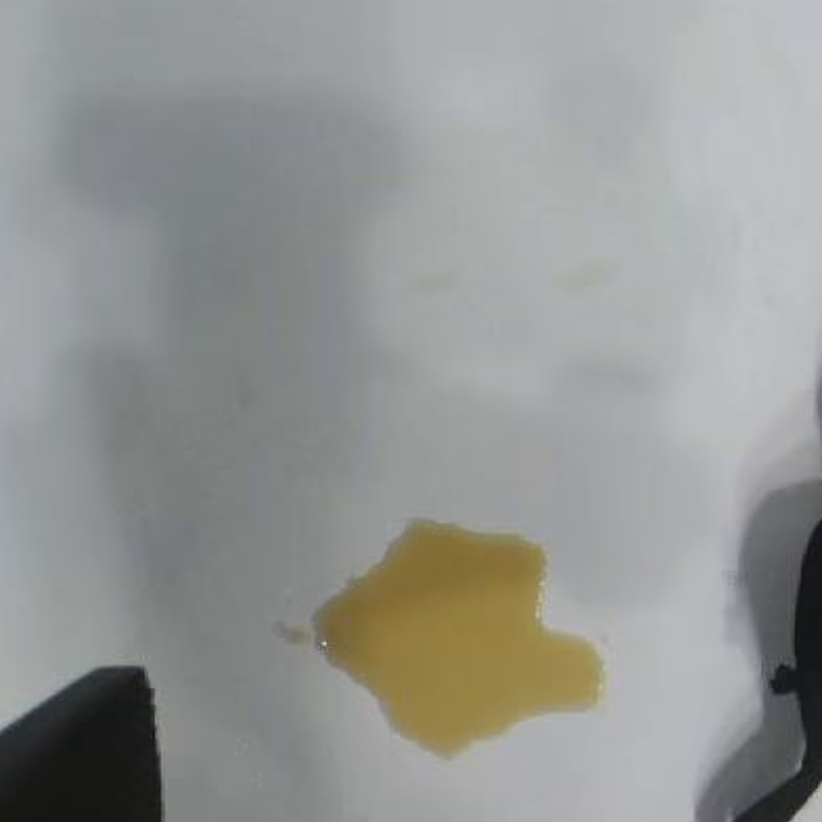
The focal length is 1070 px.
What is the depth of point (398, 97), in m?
0.28
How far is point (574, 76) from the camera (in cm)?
27.2
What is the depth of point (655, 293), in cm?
26.7
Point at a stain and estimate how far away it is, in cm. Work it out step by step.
Position in the image: (438, 628)
Opposite edges: (385, 553), (538, 714)
Size in pixels = √((538 - 385)² + (714 - 553)²) = 222 px
True size ≈ 5.9 cm
Depth = focal length × true size / size in pixels = 1070 × 5.9 / 222 = 28.4 cm
